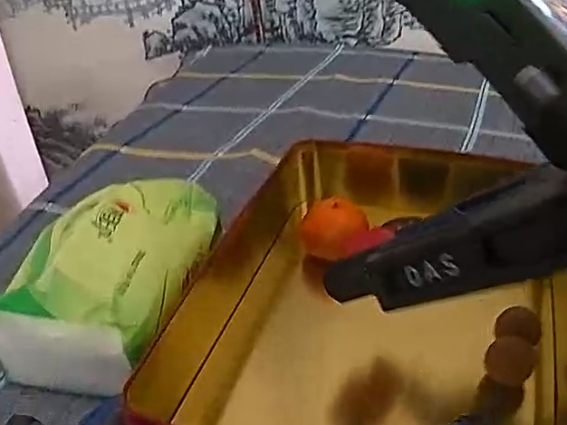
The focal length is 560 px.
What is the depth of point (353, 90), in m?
0.58
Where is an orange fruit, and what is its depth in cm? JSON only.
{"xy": [328, 221], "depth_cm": 31.9}
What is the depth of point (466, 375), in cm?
25.9
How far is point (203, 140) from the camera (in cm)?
51.6
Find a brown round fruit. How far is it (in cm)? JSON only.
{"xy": [514, 323], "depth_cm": 25.0}
